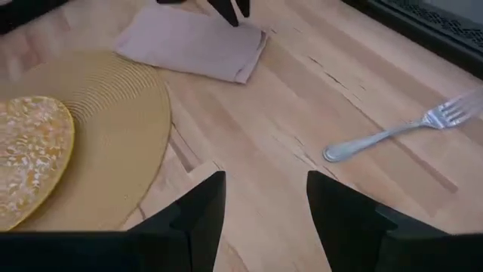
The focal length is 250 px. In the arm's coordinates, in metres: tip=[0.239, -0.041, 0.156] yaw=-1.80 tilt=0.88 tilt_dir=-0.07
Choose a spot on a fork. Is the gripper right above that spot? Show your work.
Fork: at (392, 132)
Going straight down, the gripper lands at: (282, 233)
Error right in the image: about 0.136 m
Error up in the image: about 0.109 m
Image right, in the arm's axes = (cos(yaw), sin(yaw)) = (cos(-1.80), sin(-1.80)) = (-0.227, -0.974)
Image up, in the arm's axes = (-sin(yaw), cos(yaw)) = (0.974, -0.227)
Move = error right * image right + error up * image up = 0.136 * (-0.227, -0.974) + 0.109 * (0.974, -0.227) = (0.075, -0.157) m
Goal = tip + move = (0.239, -0.041) + (0.075, -0.157) = (0.314, -0.198) m
Length of the move = sqrt(0.075^2 + (-0.157)^2) = 0.174 m
Lined up (within 0.02 m)? 0.174 >= 0.02, so no
